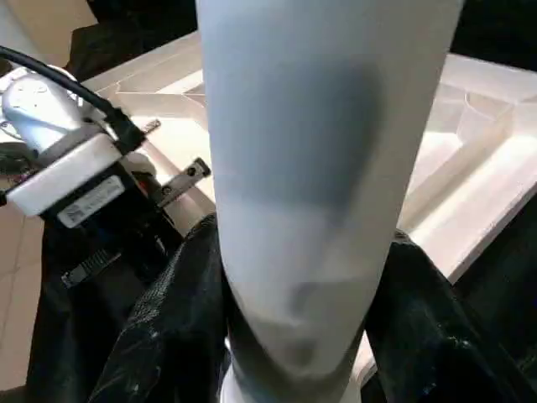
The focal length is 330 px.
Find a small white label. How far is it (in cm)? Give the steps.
Pixel: (87, 202)
Endpoints: (62, 223), (121, 181)
Apparent size = sqrt((121 - 62)^2 + (223 - 181)^2) = 72 px
Physical size: about 3.5 cm
Distance = focal length * physical size / apparent size = 330 * 3.5 / 72 = 16.0 cm
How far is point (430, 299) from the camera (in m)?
0.064
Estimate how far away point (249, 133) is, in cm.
5.3
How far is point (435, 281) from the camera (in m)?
0.068
